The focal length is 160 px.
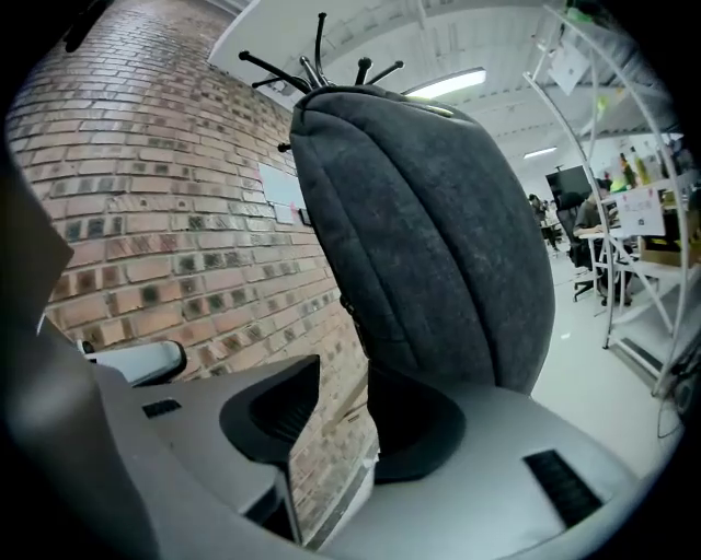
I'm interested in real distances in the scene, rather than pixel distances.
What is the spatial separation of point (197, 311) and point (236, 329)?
0.116m

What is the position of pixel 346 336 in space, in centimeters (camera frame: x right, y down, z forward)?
(-0.6, 28.8, 83.7)

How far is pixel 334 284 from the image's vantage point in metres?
0.868

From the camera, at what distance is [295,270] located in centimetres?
65.9

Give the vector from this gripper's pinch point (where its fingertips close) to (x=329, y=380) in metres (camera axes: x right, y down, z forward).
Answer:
(-0.072, 0.369, 0.536)

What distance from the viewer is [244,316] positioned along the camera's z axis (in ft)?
1.436

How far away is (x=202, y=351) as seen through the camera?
0.311 meters

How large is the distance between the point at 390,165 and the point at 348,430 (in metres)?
0.955

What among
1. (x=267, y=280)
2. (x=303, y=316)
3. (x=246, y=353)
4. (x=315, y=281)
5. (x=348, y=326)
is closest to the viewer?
(x=246, y=353)

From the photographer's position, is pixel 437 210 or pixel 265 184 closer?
pixel 437 210

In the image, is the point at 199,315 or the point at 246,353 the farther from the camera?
the point at 246,353

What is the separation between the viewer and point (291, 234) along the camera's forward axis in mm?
689

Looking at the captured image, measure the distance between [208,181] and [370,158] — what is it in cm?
62.3

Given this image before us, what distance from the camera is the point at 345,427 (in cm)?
62.6

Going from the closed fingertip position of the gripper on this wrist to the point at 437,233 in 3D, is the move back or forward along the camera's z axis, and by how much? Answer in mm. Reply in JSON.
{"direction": "back", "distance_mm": 25}

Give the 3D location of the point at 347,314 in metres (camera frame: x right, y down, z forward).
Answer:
(-0.001, 0.183, 0.894)

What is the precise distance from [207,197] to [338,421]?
3.273 ft

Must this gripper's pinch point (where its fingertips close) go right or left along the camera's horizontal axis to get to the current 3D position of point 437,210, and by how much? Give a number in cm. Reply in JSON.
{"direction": "right", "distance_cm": 5.6}

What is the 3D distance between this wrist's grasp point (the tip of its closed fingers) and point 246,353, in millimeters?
440

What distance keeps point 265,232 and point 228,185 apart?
8.78 inches

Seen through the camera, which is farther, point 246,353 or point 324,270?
point 324,270

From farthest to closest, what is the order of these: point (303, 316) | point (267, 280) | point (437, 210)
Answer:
point (303, 316), point (267, 280), point (437, 210)

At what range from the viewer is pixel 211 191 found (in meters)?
0.411

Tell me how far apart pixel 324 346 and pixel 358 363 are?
295 millimetres

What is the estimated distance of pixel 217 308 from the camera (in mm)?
376

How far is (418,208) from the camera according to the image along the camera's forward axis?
84mm

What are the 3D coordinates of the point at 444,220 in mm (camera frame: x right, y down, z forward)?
(52, -33, 80)
